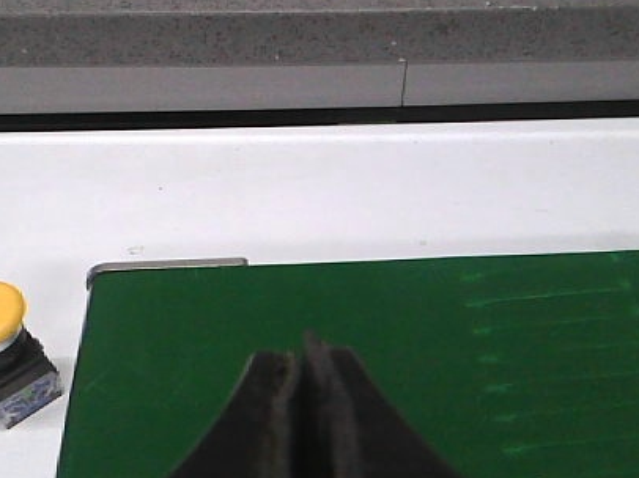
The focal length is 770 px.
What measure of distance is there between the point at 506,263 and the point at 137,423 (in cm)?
19.1

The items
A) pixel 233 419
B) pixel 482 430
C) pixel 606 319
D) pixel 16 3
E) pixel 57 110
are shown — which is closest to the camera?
pixel 233 419

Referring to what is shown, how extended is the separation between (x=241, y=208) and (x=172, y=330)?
0.528 ft

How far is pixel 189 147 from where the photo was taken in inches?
21.43

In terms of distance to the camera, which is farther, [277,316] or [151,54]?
[151,54]

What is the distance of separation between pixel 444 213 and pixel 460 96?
0.10 m

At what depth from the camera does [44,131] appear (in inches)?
22.12

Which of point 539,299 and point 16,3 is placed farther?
point 16,3

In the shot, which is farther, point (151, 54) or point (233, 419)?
point (151, 54)

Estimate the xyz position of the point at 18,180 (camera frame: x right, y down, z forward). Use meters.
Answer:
(-0.205, -0.040, 0.519)

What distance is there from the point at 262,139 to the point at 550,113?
212mm

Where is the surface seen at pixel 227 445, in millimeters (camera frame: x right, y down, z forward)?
(-10, 21, 80)

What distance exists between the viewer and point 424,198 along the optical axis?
0.51 meters

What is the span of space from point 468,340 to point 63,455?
0.599 feet

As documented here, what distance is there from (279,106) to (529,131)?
0.18m

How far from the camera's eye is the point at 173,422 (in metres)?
0.33

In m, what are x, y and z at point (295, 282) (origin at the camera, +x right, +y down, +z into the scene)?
(-0.012, 0.021, 0.377)

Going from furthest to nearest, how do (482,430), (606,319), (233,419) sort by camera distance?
(606,319) > (482,430) > (233,419)

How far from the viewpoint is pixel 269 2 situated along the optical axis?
19.47 inches

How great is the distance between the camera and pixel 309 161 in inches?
21.10

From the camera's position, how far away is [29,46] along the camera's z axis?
50.2 cm

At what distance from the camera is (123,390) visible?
1.107 feet

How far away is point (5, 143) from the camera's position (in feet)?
1.79
